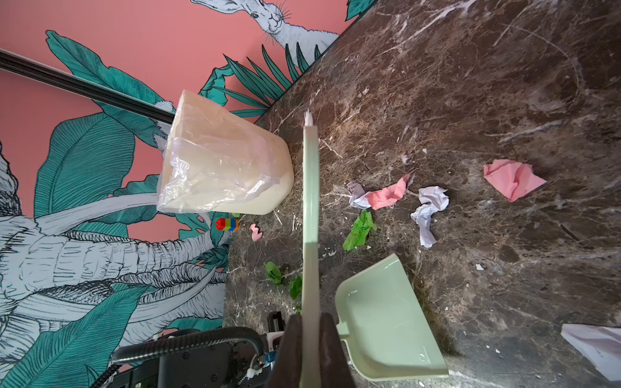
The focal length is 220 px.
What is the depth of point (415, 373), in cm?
26.9
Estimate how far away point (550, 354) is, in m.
0.20
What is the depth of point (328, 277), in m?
0.43
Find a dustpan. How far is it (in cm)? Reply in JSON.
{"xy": [385, 332], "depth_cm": 31.0}
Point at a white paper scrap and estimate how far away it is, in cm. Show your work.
Pixel: (432, 197)
Endpoints: (420, 238), (436, 186)
Apparent span = √((436 - 420)² + (238 - 186)²) = 54 px
Actual span ≈ 6.9 cm
Depth = focal length · actual span / apparent span = 220 · 6.9 / 54 = 28.1 cm
